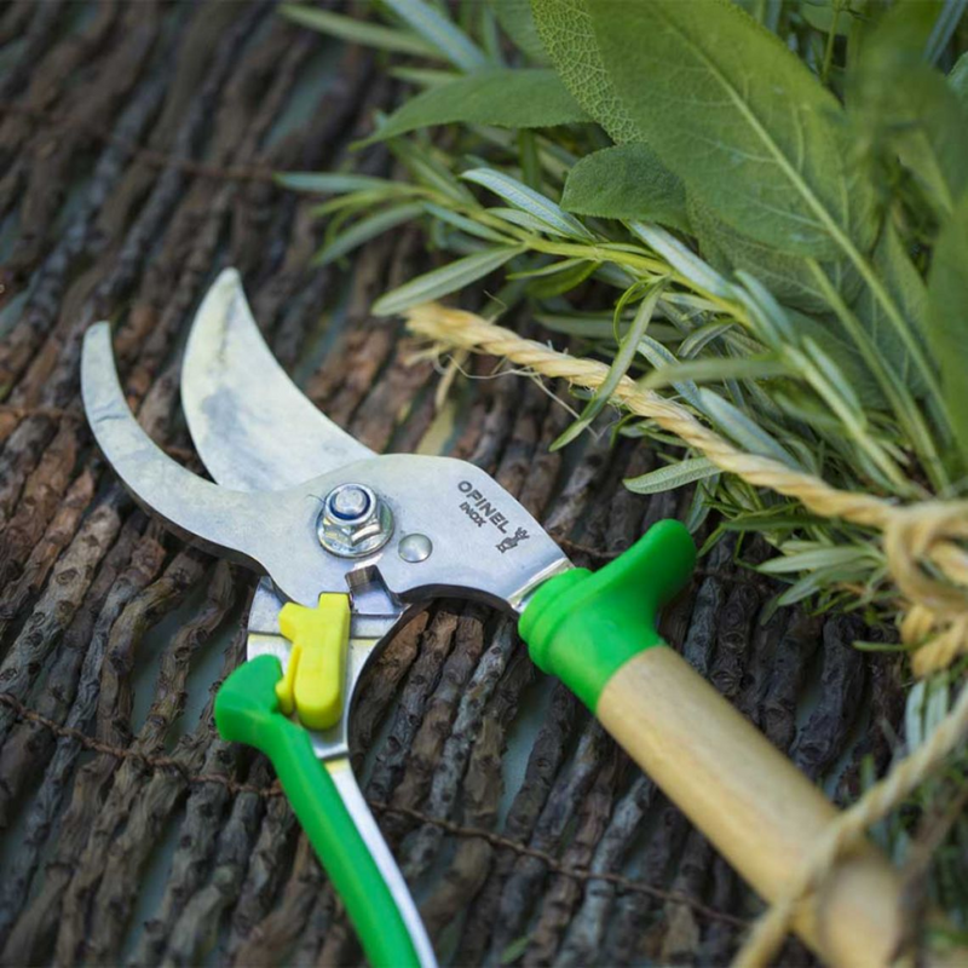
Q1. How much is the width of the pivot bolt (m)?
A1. approx. 0.016 m

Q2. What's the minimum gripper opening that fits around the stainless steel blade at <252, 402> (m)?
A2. approx. 0.026 m

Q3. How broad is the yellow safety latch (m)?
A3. approx. 0.011 m

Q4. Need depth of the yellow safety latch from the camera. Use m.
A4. approx. 0.367 m

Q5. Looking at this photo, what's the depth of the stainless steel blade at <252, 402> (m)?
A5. approx. 0.431 m

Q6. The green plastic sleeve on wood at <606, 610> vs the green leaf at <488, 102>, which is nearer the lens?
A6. the green plastic sleeve on wood

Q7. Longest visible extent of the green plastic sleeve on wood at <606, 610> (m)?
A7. approx. 0.040 m

